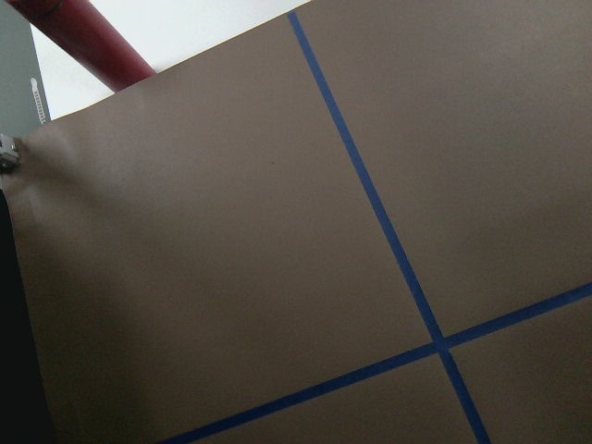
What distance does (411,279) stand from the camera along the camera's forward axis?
1.324 ft

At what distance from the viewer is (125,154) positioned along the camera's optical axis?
0.494 meters

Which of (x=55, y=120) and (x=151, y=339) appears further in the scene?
(x=55, y=120)

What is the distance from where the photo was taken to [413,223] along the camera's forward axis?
41.5cm

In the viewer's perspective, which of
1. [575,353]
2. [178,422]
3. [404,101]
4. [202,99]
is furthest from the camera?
[202,99]

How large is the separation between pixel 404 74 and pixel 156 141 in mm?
282

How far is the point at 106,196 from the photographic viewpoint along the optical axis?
0.486m

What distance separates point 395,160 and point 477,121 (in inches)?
3.48

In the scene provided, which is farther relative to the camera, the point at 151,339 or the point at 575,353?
the point at 151,339

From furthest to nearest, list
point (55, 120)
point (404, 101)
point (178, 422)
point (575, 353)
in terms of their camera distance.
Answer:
point (55, 120) → point (404, 101) → point (178, 422) → point (575, 353)

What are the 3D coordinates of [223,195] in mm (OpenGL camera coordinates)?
(-78, 31, -459)

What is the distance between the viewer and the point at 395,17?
46.8cm

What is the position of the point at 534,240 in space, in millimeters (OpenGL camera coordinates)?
(216, -15, -390)

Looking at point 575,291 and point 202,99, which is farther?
point 202,99

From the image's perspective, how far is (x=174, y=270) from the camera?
1.479ft

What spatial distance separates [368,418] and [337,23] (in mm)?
410

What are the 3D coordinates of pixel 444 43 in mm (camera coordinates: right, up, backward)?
(155, 190, -451)

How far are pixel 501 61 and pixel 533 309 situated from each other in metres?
0.246

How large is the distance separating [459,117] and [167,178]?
0.313m

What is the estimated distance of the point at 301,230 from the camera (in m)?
0.434

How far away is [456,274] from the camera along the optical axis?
39.7cm

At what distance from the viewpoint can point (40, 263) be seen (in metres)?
0.483

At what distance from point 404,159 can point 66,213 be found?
380mm
